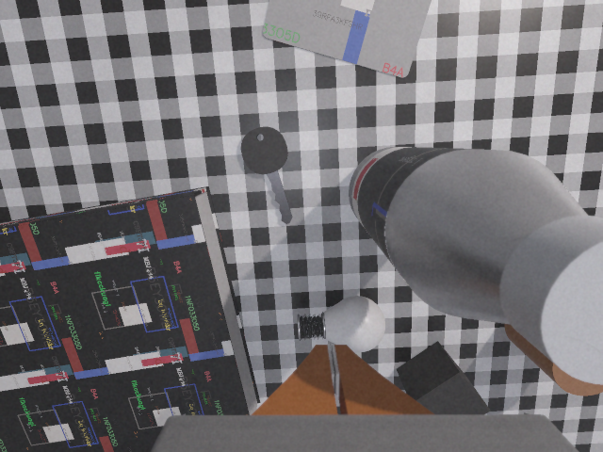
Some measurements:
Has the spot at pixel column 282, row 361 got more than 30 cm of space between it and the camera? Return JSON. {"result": false}
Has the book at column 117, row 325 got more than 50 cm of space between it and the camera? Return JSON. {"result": false}
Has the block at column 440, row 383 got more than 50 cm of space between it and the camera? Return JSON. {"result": false}
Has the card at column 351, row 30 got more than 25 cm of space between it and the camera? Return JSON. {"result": false}
